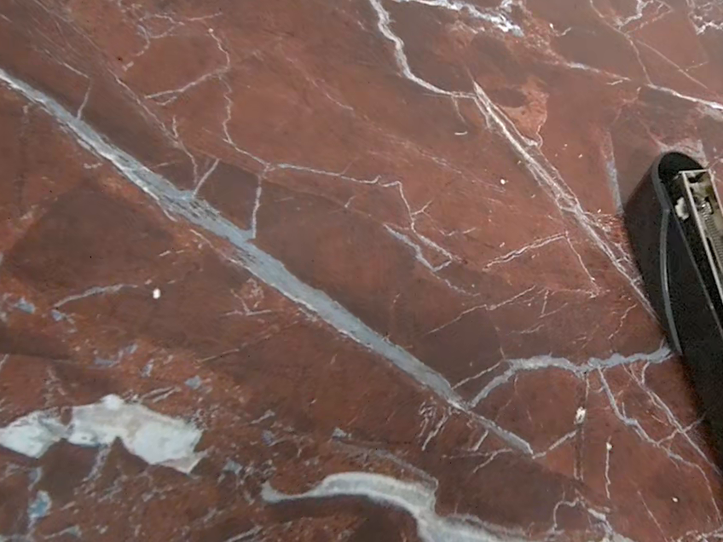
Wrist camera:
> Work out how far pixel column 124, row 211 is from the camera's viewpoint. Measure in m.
around 0.192 meters
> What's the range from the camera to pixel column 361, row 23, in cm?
around 23.1 centimeters
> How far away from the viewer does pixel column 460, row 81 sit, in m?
around 0.225 meters
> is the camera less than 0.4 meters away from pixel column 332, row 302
yes
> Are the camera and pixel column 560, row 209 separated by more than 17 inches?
no
